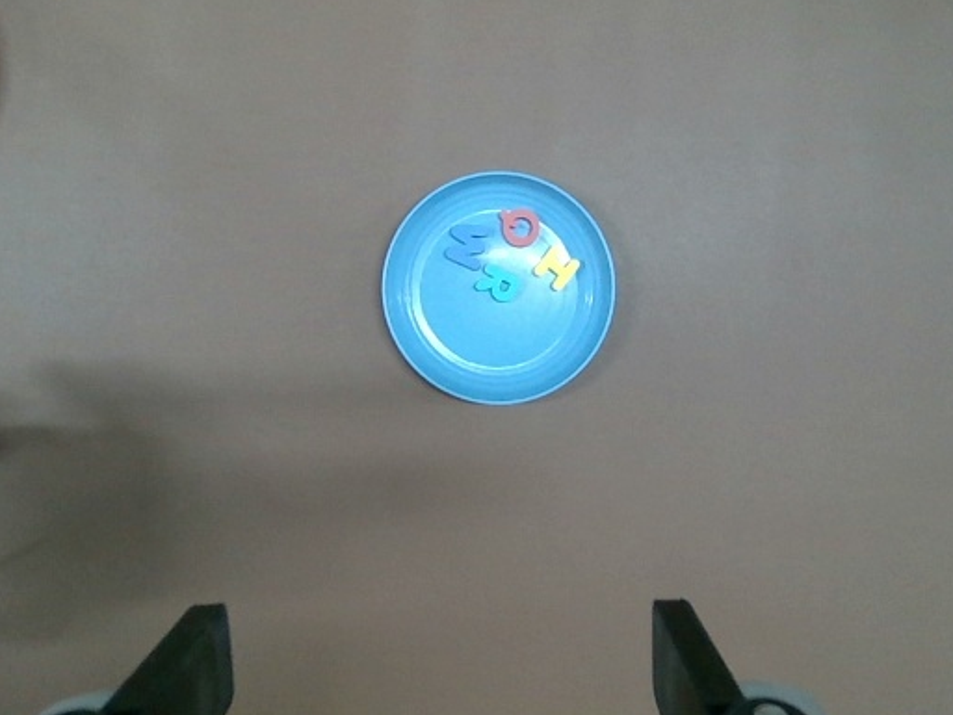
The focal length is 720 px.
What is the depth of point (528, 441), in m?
0.641
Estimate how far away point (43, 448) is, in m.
0.652
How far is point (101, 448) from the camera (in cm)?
65.1
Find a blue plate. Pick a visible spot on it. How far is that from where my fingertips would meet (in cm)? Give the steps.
Where the fingertips would meet: pixel (443, 611), depth: about 16.4 cm
Blue plate: pixel (496, 268), depth: about 62.7 cm
Ahead = object depth - fingertip depth = 62.7 - 16.4 = 46.3 cm
Right of the fingertips: about 1.6 cm
Down from the fingertips: about -13.1 cm
Total distance = sqrt(ahead^2 + right^2 + down^2) = sqrt(46.3^2 + 1.6^2 + (-13.1)^2) = 48.1 cm
